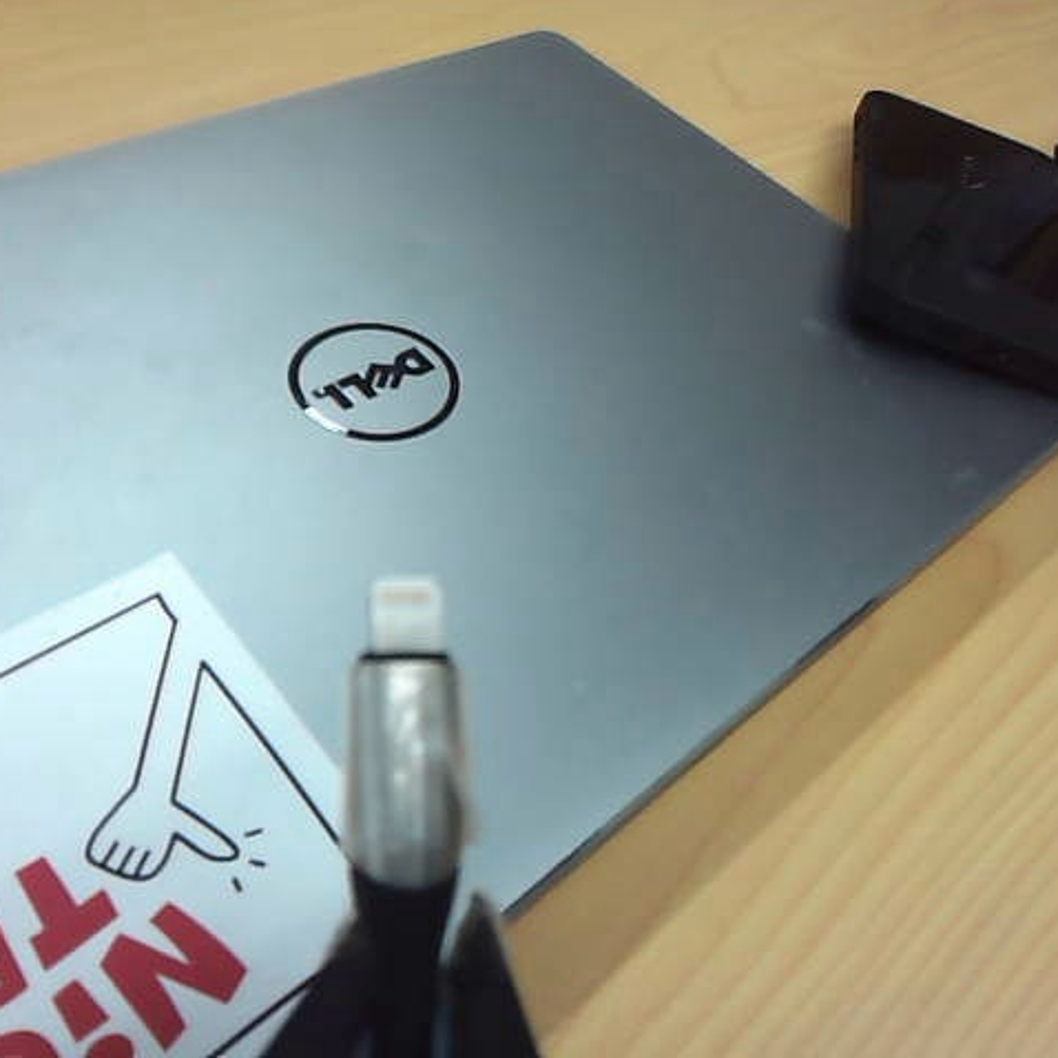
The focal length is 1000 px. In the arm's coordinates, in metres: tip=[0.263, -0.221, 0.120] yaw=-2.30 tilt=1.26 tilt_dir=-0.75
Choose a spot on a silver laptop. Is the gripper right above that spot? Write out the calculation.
Silver laptop: pixel (459, 317)
Spot straight below the gripper: (420, 932)
Gap right in the picture ≈ -0.004 m
Gap up in the picture ≈ 0.180 m
Picture right, in the arm's axes = (cos(yaw), sin(yaw)) = (cos(-2.30), sin(-2.30)) = (-0.666, -0.746)
Picture up, in the arm's axes = (-sin(yaw), cos(yaw)) = (0.746, -0.666)
Move = gap right · picture right + gap up · picture up = -0.004 · (-0.666, -0.746) + 0.180 · (0.746, -0.666) = (0.137, -0.117) m
Target = tip + move = (0.263, -0.221) + (0.137, -0.117) = (0.400, -0.338) m
Length of the move = √(0.137² + (-0.117)²) = 0.180 m
Lined up (within 0.02 m)? 0.180 ≥ 0.02, so no
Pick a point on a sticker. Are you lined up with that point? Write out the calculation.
Sticker: pixel (69, 842)
Spot straight below the gripper: (420, 932)
Gap right in the picture ≈ -0.058 m
Gap up in the picture ≈ 0.037 m
Picture right, in the arm's axes = (cos(yaw), sin(yaw)) = (cos(-2.30), sin(-2.30)) = (-0.666, -0.746)
Picture up, in the arm's axes = (-sin(yaw), cos(yaw)) = (0.746, -0.666)
Move = gap right · picture right + gap up · picture up = -0.058 · (-0.666, -0.746) + 0.037 · (0.746, -0.666) = (0.066, 0.019) m
Target = tip + move = (0.263, -0.221) + (0.066, 0.019) = (0.329, -0.202) m
Length of the move = √(0.066² + 0.019²) = 0.069 m
Lined up (within 0.02 m)? 0.069 ≥ 0.02, so no
